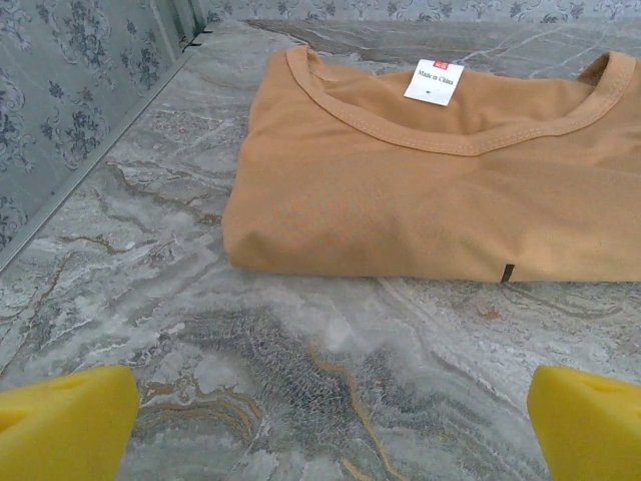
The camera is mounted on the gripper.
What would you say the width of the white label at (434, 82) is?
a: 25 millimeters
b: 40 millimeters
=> a
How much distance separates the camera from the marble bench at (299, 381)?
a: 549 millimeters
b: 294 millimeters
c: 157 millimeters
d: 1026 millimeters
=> c
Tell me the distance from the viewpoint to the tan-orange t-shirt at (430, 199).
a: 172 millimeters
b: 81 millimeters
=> a
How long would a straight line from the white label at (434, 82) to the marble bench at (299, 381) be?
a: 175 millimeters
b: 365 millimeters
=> a
